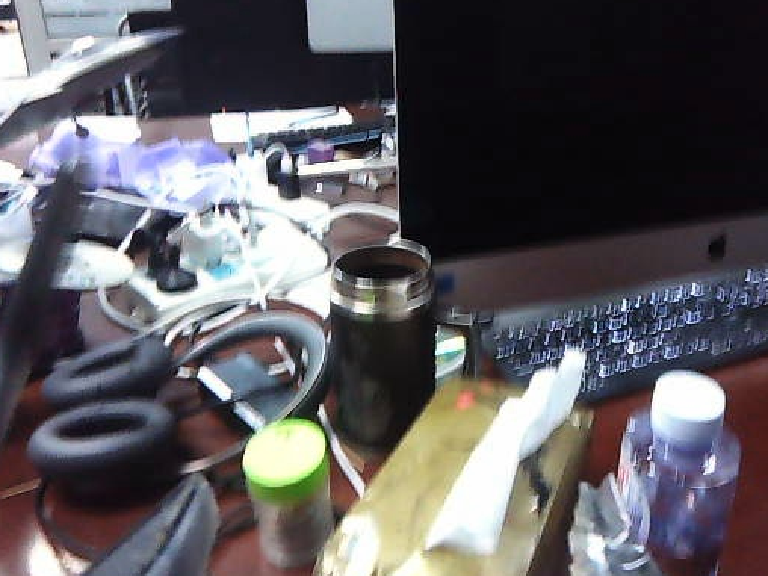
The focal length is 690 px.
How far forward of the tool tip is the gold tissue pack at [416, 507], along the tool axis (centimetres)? 18 cm
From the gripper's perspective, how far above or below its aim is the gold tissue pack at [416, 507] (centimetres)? down: 24 cm
